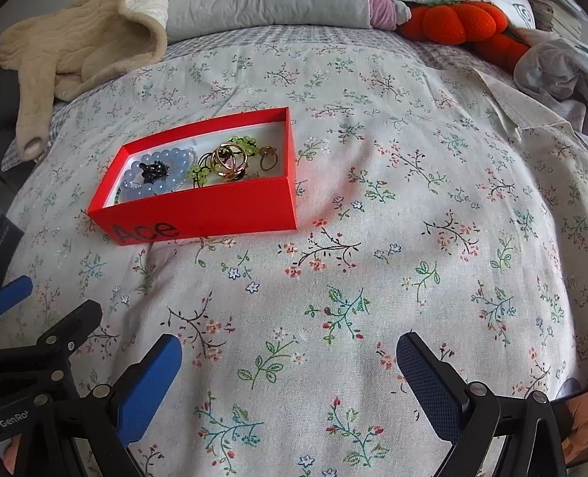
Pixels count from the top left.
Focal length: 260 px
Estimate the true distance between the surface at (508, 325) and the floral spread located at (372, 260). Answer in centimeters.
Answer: My estimate is 12.8 cm.
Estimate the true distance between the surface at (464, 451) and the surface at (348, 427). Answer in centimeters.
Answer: My estimate is 10.9 cm.
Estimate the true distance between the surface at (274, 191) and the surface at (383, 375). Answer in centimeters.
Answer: My estimate is 13.9 cm.
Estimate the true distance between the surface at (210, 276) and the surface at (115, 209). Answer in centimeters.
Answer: My estimate is 9.6 cm.
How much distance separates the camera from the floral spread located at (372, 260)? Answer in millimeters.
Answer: I'd say 184 mm.
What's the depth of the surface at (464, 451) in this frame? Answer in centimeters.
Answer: Around 3.5 cm.
